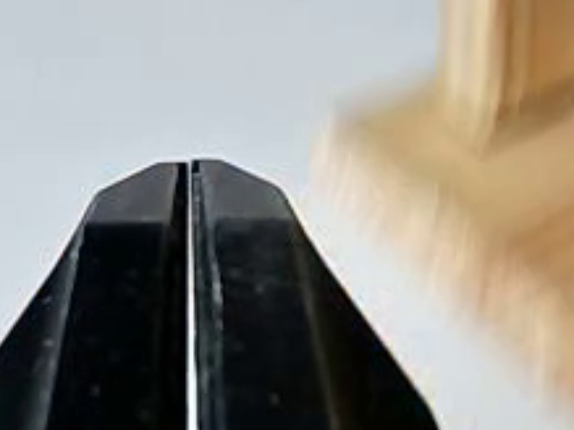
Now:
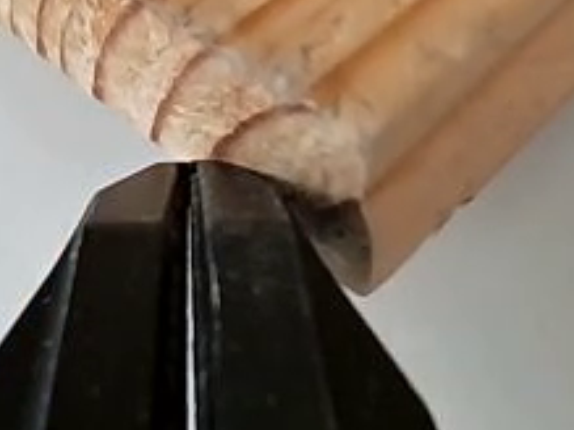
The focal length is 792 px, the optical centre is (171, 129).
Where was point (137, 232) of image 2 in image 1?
on the gripper
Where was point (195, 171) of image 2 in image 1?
on the gripper
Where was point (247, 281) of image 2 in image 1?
on the gripper
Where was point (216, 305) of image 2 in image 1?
on the gripper
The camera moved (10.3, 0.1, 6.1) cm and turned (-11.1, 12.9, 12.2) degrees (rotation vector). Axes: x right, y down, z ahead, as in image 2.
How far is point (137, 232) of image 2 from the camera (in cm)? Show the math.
Match in image 1: it moves with the camera, so can't triangulate
Depth ≈ 7.6 cm
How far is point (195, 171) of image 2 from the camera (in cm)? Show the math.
Match in image 1: it moves with the camera, so can't triangulate
Depth ≈ 9.3 cm
